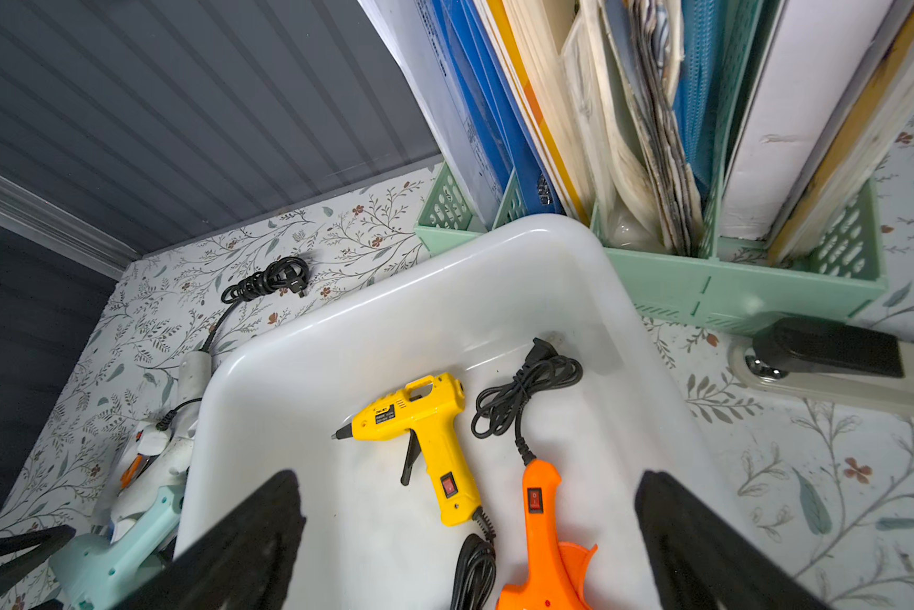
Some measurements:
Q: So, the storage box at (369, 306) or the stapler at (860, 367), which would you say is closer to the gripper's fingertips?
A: The storage box
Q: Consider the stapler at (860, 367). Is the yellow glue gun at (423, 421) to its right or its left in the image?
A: Left
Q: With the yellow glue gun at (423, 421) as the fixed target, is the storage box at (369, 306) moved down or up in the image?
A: Down
